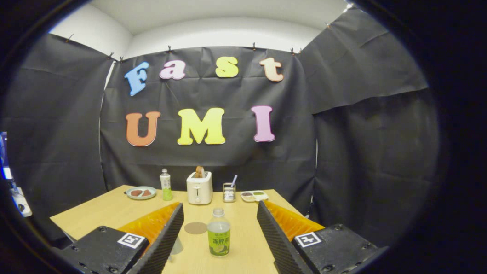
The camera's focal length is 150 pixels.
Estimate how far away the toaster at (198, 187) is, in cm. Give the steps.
Physical size ≈ 13.4 cm
Edges: (186, 188), (212, 187)
Apparent size = sqrt((212 - 186)^2 + (188 - 187)^2) = 26 px
Distance = focal length * physical size / apparent size = 150 * 13.4 / 26 = 77.3 cm
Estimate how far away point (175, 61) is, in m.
1.066
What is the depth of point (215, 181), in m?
1.010
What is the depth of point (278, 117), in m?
1.040
